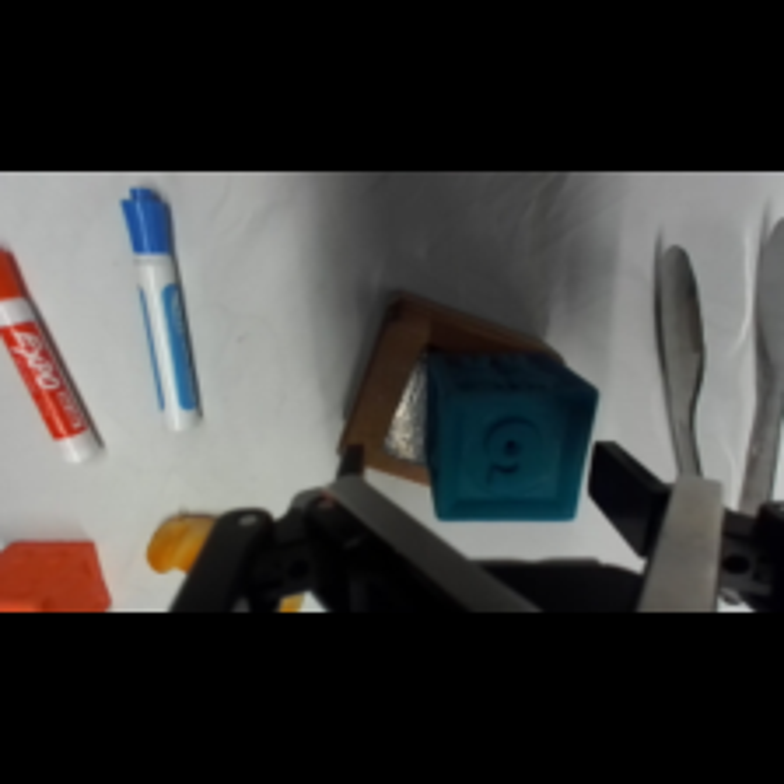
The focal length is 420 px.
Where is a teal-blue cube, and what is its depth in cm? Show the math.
Position in the image: (509, 435)
Opposite edges: (512, 355), (512, 519)
Apparent size = 519 − 355 = 164 px
True size ≈ 7.2 cm
Depth = focal length × true size / apparent size = 420 × 7.2 / 164 = 18.4 cm
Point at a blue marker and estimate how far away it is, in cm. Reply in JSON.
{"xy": [148, 218], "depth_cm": 20.0}
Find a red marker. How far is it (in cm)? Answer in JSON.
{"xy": [22, 334], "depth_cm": 22.0}
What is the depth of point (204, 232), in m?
0.213
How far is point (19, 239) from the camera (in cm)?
21.5
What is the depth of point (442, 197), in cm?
20.7
